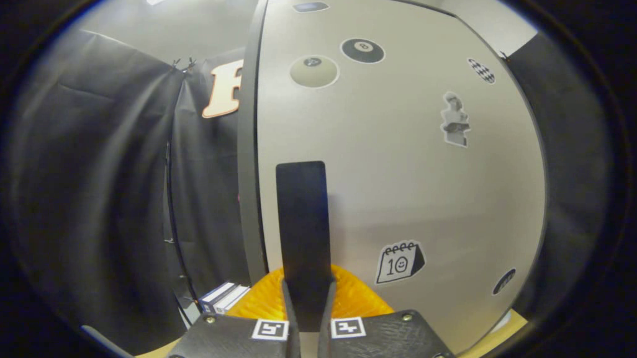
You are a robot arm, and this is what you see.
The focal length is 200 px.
Of the black upright handle located at <301, 221> and pixel <413, 243>, the one farther from the camera is pixel <413, 243>.
In camera coordinates, pixel <303, 195> has a depth of 115 mm.
The distance from the white cabinet door located at <406, 172> to the black upright handle located at <301, 221> is 101 mm.
The distance from pixel <413, 270> to pixel <347, 223> is 84 mm.
